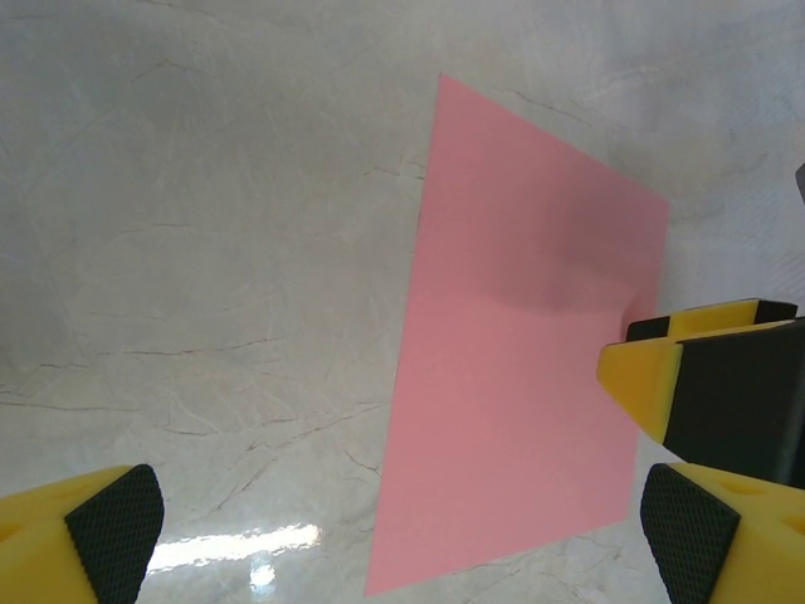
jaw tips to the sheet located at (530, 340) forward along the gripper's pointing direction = 5.1 inches.
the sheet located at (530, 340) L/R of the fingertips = Right.
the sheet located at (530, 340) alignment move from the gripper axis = Right 2.4 inches / down 1.7 inches.
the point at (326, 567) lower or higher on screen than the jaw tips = Lower.
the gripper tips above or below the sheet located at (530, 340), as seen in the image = Below.
